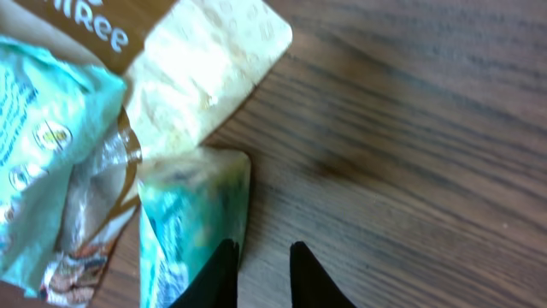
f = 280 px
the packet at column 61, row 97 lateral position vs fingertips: Left: 8 centimeters
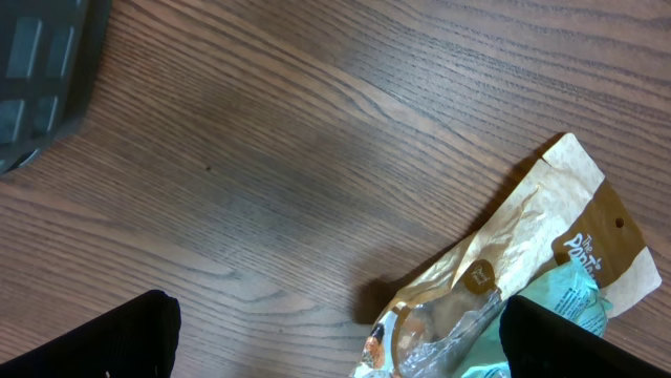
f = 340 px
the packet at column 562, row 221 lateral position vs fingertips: Right: 15 centimeters
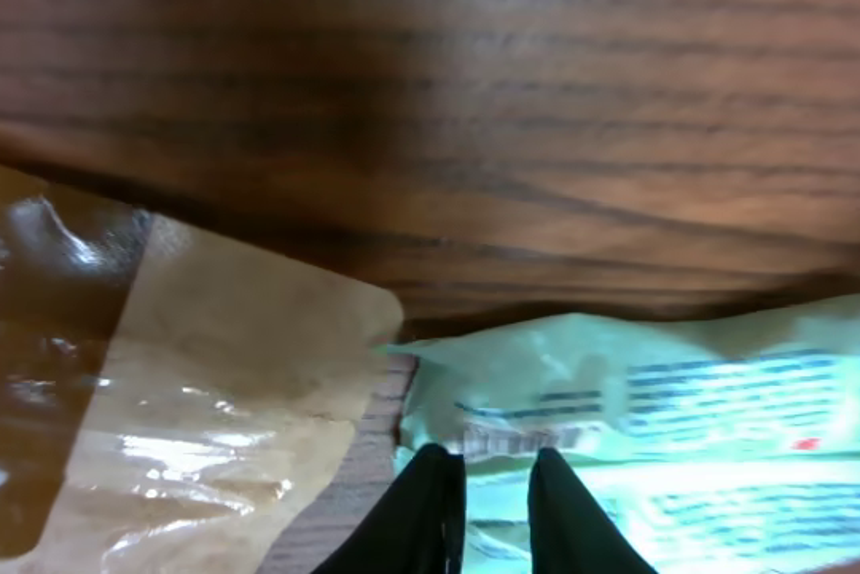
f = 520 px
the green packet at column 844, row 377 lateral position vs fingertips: Right: 7 centimeters
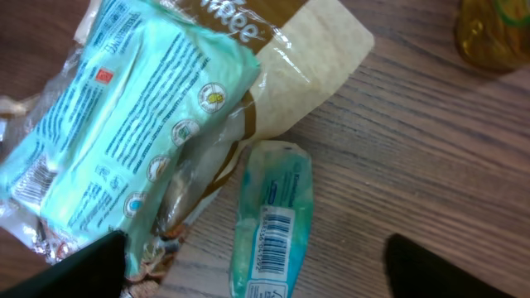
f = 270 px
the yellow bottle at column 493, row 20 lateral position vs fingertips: Right: 11 centimeters
